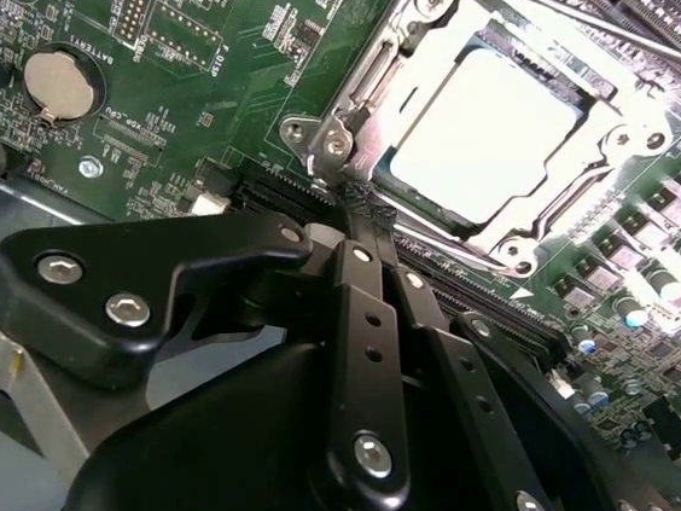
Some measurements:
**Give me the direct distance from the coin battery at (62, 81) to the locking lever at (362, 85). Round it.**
approx. 9 cm

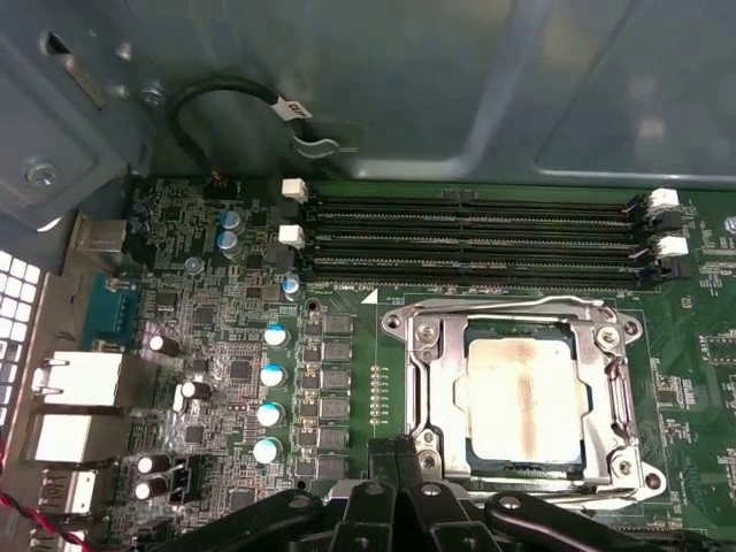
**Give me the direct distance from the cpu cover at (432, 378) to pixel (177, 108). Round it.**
approx. 13 cm

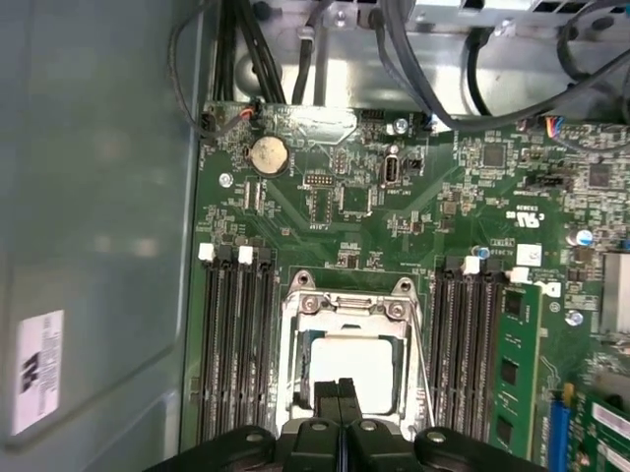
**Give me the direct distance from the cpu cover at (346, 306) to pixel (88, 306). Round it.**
approx. 12 cm

